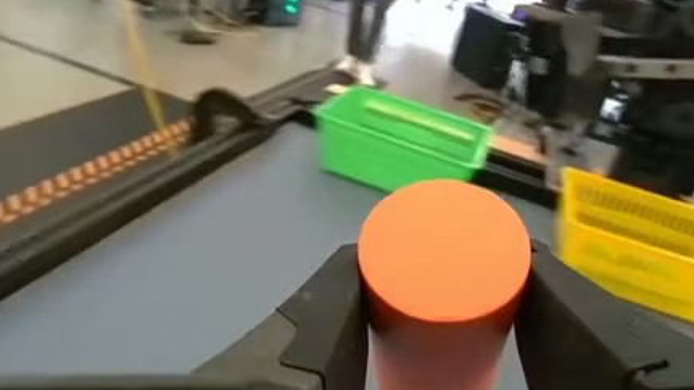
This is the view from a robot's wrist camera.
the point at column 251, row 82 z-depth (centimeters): 338
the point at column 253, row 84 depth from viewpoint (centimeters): 339
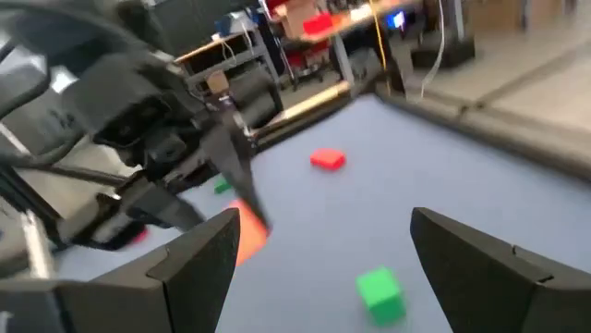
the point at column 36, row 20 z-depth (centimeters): 18
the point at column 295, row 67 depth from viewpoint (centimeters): 369
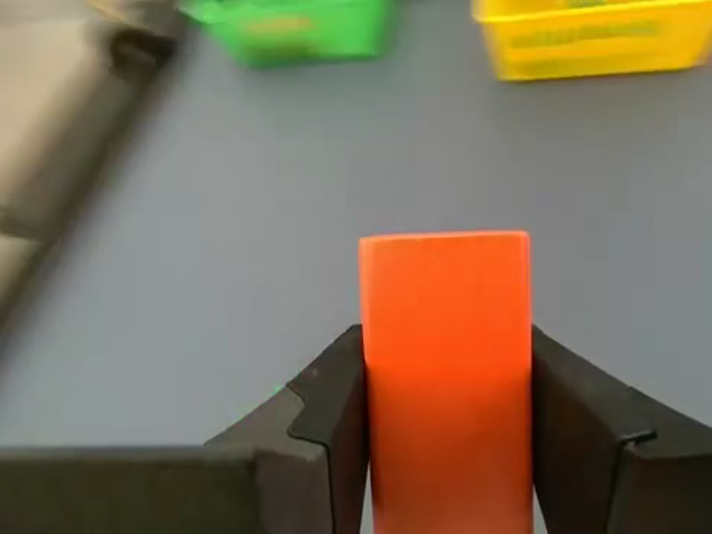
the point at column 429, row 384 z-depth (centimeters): 8
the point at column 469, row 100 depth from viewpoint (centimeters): 33
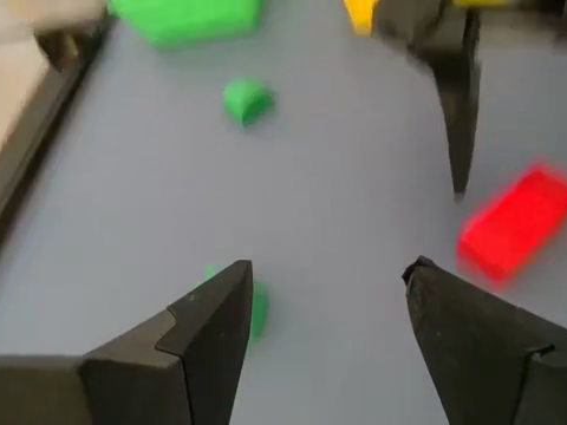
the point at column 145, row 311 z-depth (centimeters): 25
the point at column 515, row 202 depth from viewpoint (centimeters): 19
